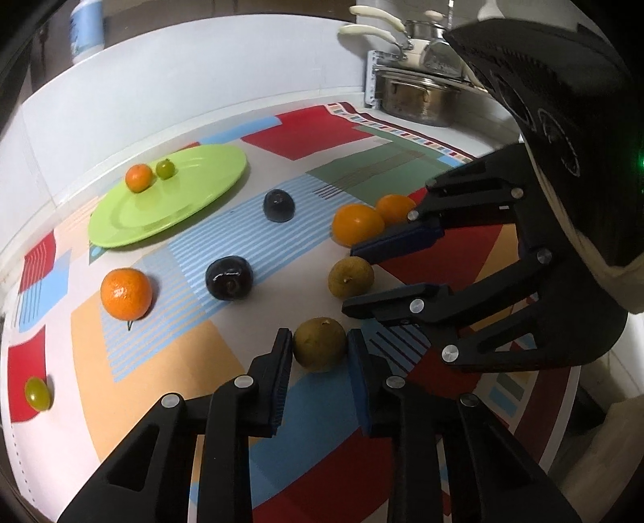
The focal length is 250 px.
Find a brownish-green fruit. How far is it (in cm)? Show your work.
Pixel: (320, 338)
Endpoints: (319, 317), (319, 371)
Size in the image = 371 - 317 = 54 px
Physical size ≈ 2.6 cm
Distance = focal length * physical size / size in the image = 250 * 2.6 / 54 = 12.0 cm
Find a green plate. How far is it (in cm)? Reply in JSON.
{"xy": [124, 218], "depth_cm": 21.7}
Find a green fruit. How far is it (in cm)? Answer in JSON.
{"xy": [164, 169], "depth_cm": 25.9}
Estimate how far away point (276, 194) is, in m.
0.19
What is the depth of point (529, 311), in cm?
6.3
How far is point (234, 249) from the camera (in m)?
0.18
